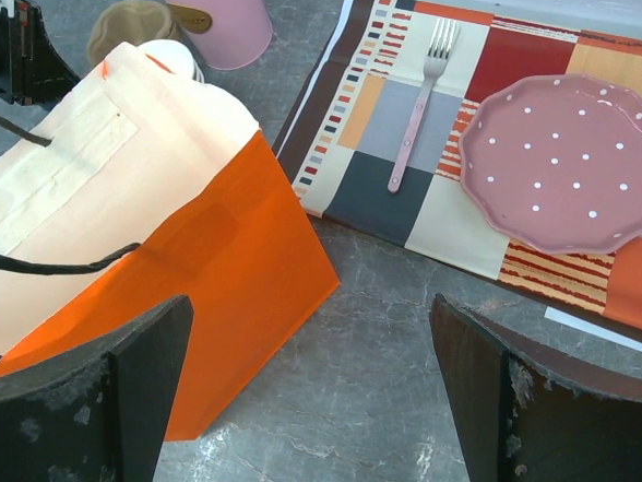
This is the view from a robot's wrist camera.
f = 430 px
whether the spot at (220, 233) is farther from the viewer than the spot at (394, 199)
A) Yes
B) No
Answer: B
whether the spot at (389, 68) is farther from the viewer than the spot at (45, 207)
A) No
B) Yes
Answer: B
whether the spot at (241, 466) is farther from the viewer than the spot at (486, 391)
A) Yes
B) No
Answer: A
What's the spatial distance between the spot at (220, 233) and the spot at (389, 68)?
A) 701 millimetres
B) 375 millimetres
Answer: B
depth from camera for the spot at (532, 481)
A) 29 millimetres
B) 82 millimetres
C) 49 millimetres
Answer: B
How far apart, point to point, are the spot at (532, 481) and the spot at (45, 207)?
A) 551 millimetres
B) 266 millimetres
Answer: B
